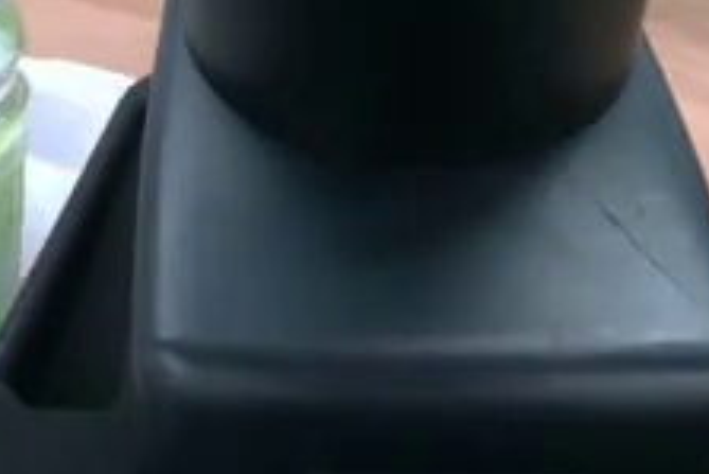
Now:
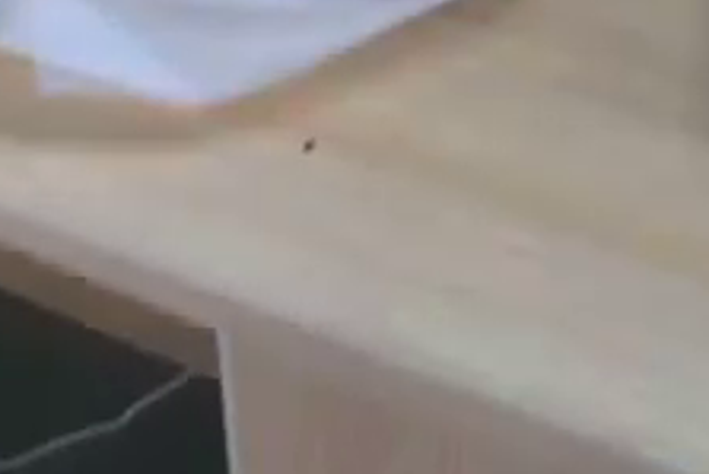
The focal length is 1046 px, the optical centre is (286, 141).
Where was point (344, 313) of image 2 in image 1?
out of view
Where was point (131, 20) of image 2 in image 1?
out of view
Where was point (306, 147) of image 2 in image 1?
out of view
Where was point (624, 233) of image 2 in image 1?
out of view
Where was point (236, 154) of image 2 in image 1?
out of view
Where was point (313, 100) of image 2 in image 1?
out of view
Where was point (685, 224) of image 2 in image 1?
out of view
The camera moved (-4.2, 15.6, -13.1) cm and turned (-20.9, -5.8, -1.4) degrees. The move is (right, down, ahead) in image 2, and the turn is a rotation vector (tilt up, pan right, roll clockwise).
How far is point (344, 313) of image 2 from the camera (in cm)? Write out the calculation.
In image 1: out of view, so can't triangulate
Depth: about 25.6 cm
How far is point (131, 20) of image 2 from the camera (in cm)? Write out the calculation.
In image 1: out of view, so can't triangulate
Depth: about 28.6 cm
